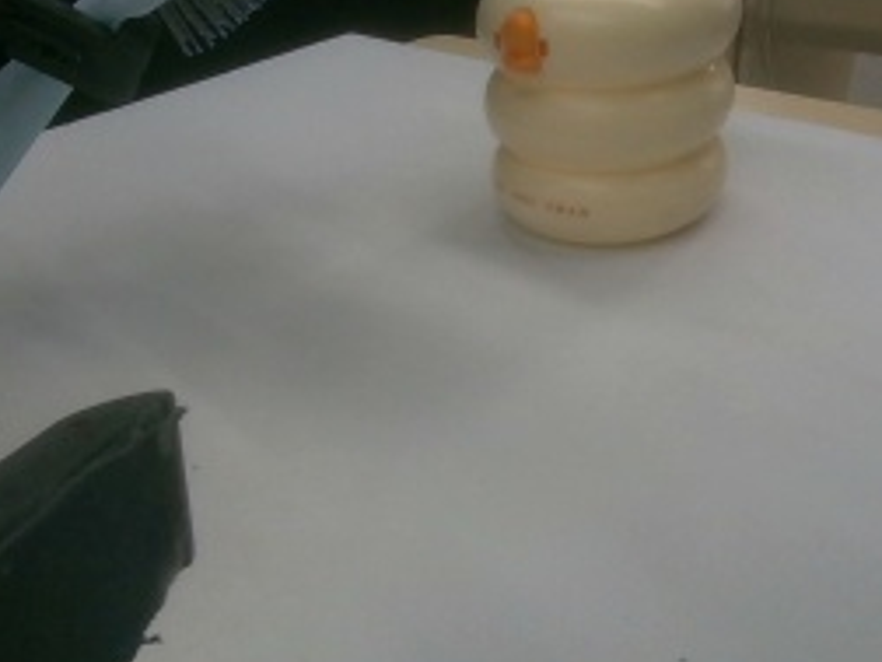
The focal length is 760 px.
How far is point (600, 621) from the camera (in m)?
0.179
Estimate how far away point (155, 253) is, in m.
0.354
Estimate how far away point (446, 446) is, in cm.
23.3
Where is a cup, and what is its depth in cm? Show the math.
Location: (607, 92)
Opposite edges: (484, 96), (733, 96)
Size in pixels = 733 − 484 = 249 px
Actual size ≈ 9.9 cm
Distance = focal length × actual size ÷ size in pixels = 760 × 9.9 ÷ 249 = 30.2 cm
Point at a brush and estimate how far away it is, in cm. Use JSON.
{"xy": [33, 85], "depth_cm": 26.8}
